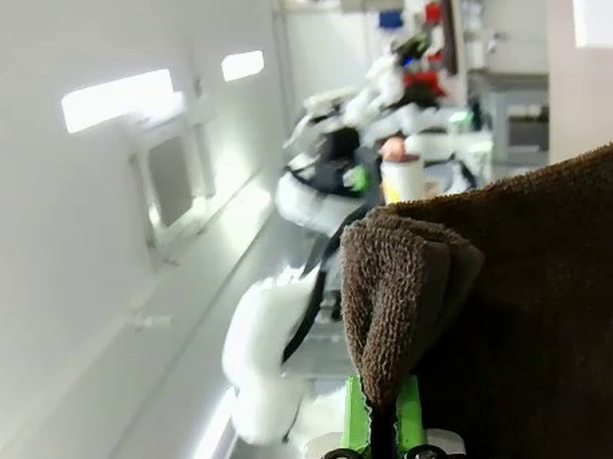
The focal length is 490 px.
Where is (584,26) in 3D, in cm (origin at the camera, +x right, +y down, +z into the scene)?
(24.7, -18.4, 36.0)

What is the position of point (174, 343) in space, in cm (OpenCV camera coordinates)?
(-80.1, 68.8, 283.9)

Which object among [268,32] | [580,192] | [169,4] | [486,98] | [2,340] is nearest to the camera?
[580,192]

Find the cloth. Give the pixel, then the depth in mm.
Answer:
(534,328), 131 mm

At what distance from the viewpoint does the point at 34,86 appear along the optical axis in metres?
1.787

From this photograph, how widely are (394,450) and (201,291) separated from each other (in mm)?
3244

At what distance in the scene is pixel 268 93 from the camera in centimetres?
503.3

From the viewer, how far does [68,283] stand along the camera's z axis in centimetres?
198.4

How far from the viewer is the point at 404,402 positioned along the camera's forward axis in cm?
11.6

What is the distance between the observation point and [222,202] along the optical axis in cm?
372.9

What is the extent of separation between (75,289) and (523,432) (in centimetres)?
219.5

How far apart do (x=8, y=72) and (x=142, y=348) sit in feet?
5.216

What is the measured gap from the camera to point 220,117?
3.764m

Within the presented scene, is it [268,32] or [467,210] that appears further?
[268,32]

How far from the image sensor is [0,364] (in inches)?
60.32

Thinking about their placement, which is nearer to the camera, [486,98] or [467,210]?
[467,210]

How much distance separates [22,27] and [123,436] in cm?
202.6

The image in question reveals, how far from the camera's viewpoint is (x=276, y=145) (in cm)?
520.3
